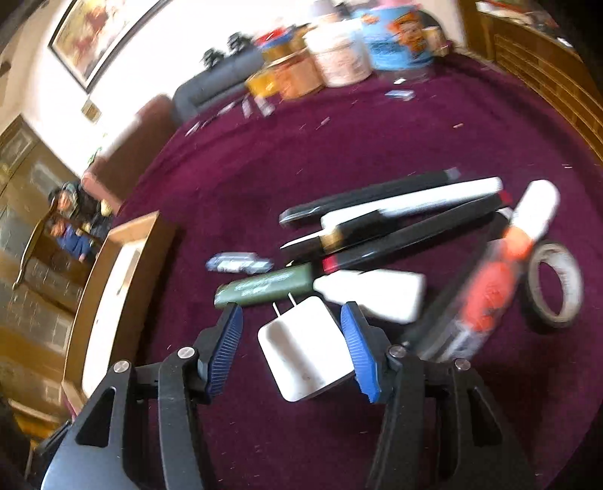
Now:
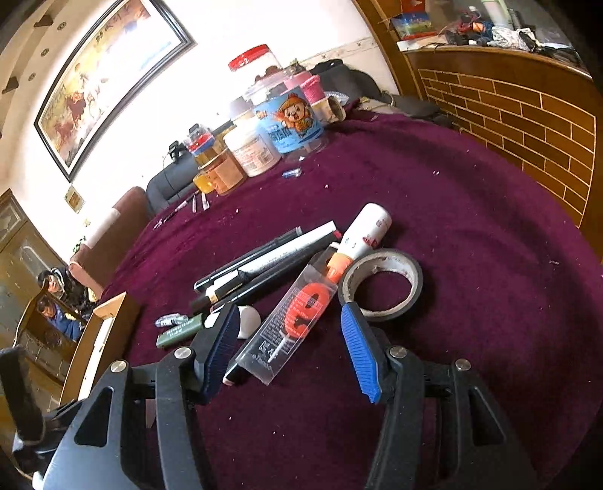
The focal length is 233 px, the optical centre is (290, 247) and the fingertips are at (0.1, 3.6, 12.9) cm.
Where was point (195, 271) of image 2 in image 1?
[267, 191]
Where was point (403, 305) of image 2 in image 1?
[567, 310]
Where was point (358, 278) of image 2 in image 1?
[533, 266]
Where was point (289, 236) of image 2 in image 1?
[436, 178]
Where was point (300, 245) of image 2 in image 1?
[456, 198]
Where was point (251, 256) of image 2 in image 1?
[385, 190]
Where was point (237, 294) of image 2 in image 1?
[375, 247]
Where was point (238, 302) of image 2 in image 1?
[373, 260]
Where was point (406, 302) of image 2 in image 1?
[570, 307]
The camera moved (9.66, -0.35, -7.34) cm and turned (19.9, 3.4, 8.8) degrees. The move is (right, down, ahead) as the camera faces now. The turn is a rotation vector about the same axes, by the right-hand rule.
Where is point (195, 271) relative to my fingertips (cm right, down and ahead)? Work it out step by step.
Match in image 1: (267, 191)
Lens distortion: too large to triangulate
Depth ≈ 31.2 cm
Right of the camera ≈ -13.5 cm
Down from the camera ≈ 3.4 cm
From the fingertips = (right, down, depth) - fingertips = (-13.5, 3.4, 31.2) - (0.1, 3.6, 12.9) = (-13.6, -0.2, 18.3) cm
Is that point where the fingertips would close? no
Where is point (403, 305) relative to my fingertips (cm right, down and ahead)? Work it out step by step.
Match in image 1: (567, 310)
Lens distortion: too large to triangulate
Depth ≈ 12.3 cm
Right of the camera ≈ 6.7 cm
Down from the camera ≈ 3.4 cm
From the fingertips = (right, down, depth) - fingertips = (6.7, 3.4, 12.3) - (0.1, 3.6, 12.9) = (6.6, -0.2, -0.6) cm
Is that point where the fingertips would close? no
